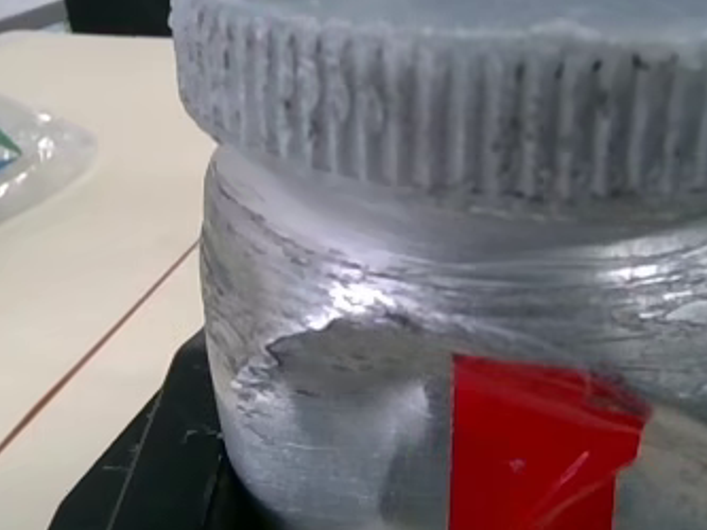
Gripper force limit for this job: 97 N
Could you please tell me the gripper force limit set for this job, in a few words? 97 N
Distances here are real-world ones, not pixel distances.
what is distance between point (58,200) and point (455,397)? 0.432 metres
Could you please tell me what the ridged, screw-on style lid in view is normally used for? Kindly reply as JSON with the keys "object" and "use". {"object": "ridged lid", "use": "closing and sealing a container"}
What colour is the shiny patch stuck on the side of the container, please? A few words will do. Bright red
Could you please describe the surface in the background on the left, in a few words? A smooth, cream-coloured surface
